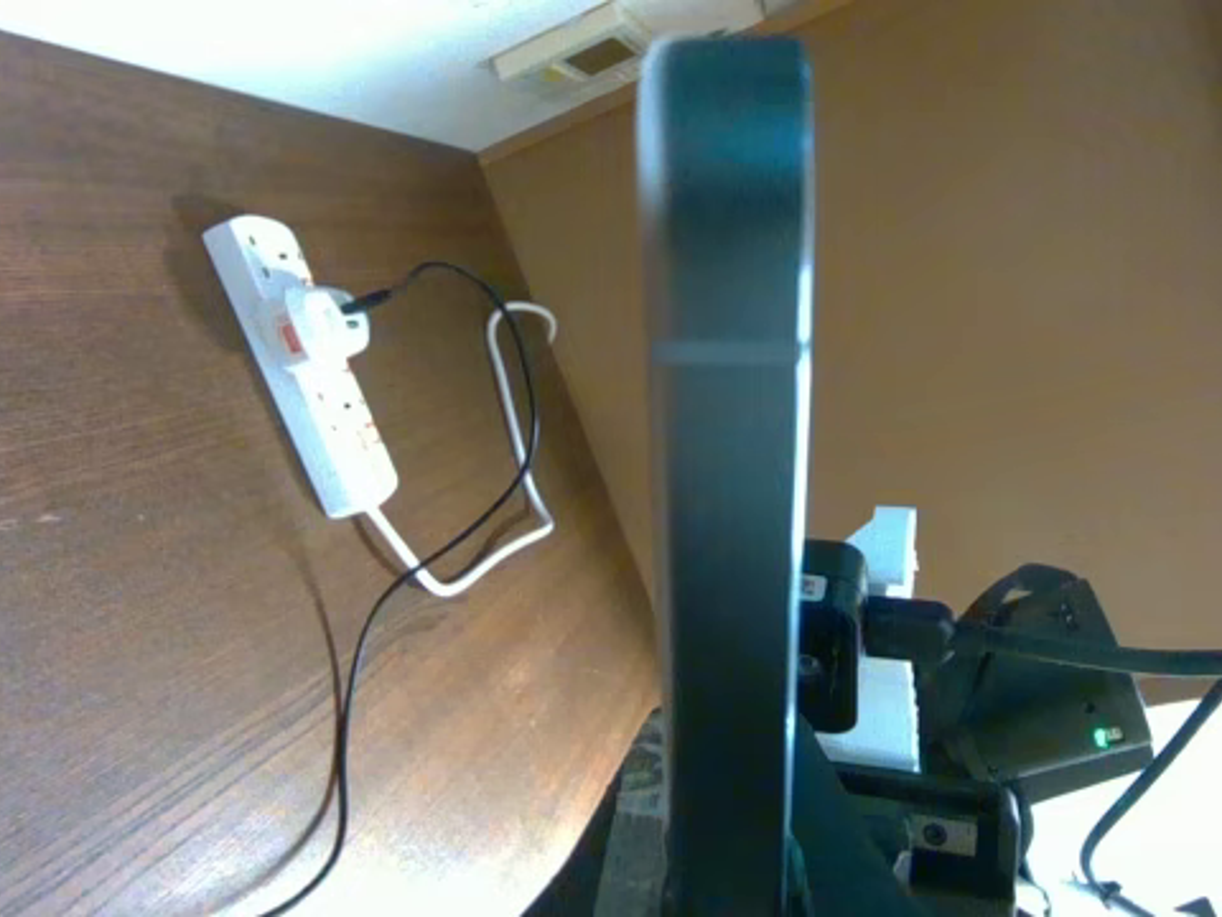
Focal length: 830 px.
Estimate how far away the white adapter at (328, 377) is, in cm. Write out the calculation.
Actual size ≈ 20.3 cm
Edge pixels: (258, 218), (383, 499)
Size in the image = √((383 − 258)² + (499 − 218)²) = 308 px
Distance from the camera = focal length × actual size ÷ size in the image = 830 × 20.3 ÷ 308 = 54.7 cm
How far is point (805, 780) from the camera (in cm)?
7.4
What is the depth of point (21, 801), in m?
0.34
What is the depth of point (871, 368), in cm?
90.2
